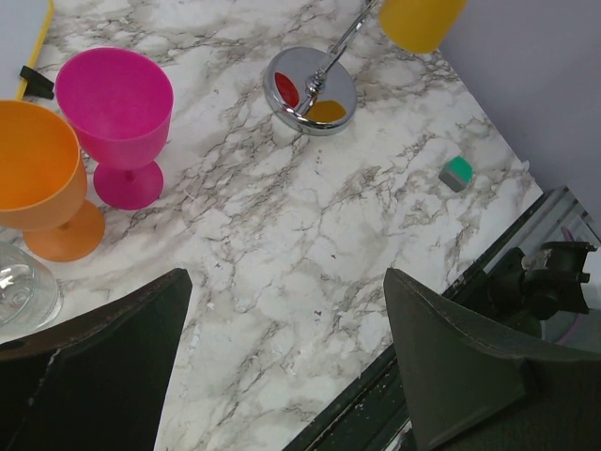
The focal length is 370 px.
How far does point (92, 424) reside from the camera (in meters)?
0.080

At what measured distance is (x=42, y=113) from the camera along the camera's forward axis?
0.867 feet

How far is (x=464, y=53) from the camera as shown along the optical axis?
71.2cm

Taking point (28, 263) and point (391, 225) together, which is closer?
point (28, 263)

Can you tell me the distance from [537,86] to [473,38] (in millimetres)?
148

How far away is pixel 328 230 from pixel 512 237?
0.348 metres

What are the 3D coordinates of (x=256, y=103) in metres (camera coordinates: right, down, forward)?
(-0.067, -0.180, 0.526)

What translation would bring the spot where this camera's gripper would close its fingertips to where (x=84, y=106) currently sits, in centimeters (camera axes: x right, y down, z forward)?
(-18.1, -12.5, 16.4)

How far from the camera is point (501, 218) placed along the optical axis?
0.635 metres

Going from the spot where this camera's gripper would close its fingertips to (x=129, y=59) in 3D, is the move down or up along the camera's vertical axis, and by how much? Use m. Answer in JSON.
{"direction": "up", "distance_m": 0.160}

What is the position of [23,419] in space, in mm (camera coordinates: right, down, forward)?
(-47, 32, 61)

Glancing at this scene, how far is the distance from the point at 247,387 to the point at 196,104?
0.362m

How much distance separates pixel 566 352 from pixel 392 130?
0.578 m

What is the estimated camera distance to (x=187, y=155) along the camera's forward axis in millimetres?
465

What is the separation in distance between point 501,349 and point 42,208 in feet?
0.931

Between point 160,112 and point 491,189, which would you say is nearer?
point 160,112

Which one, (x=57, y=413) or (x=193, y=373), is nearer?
(x=57, y=413)

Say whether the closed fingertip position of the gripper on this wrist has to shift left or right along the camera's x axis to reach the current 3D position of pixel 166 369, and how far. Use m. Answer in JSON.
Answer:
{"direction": "left", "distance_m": 0.040}

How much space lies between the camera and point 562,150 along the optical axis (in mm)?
676

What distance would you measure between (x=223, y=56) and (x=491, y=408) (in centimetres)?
56.3

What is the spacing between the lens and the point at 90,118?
32.6 centimetres

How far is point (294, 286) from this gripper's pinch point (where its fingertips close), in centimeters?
32.0

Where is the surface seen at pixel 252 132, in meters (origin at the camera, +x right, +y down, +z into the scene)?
(-0.071, -0.136, 0.509)

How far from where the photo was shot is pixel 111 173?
420 millimetres

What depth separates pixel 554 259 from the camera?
459 millimetres

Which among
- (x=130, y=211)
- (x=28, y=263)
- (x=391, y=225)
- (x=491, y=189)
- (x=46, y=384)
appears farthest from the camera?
(x=491, y=189)

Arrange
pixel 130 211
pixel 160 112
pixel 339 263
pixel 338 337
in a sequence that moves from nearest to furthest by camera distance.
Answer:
pixel 160 112 < pixel 130 211 < pixel 338 337 < pixel 339 263
